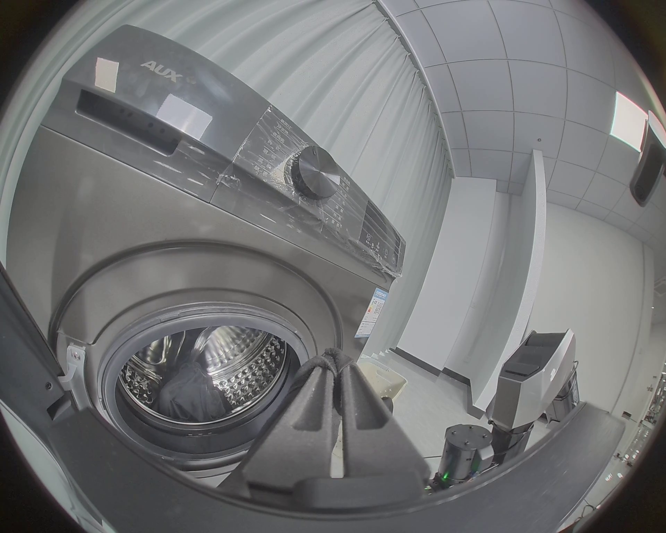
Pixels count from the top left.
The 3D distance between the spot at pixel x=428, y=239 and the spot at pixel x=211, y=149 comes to 8 ft.
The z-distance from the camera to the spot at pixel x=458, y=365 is 6 ft.
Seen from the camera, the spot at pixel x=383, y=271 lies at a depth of 1 ft.
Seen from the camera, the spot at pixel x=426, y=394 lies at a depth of 4 ft.
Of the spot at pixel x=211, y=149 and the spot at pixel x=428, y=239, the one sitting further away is the spot at pixel x=428, y=239.
